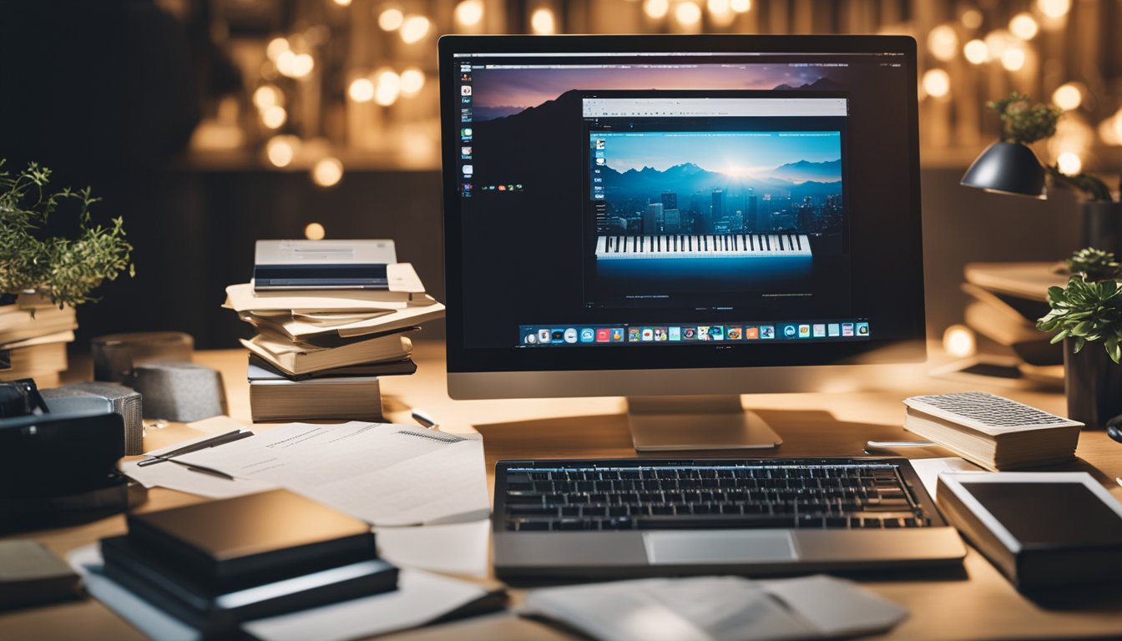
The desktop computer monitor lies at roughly 149 centimeters from the camera.
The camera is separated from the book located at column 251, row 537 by 111 centimeters.
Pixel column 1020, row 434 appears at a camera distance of 139 centimeters.
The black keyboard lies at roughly 125 centimeters from the camera.
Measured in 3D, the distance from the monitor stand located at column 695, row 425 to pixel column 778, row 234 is 20 centimeters.
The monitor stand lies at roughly 155 centimeters from the camera.
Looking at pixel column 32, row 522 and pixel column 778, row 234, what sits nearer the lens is pixel column 32, row 522.
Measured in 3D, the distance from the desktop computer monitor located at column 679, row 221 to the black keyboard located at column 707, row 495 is 33 centimeters.
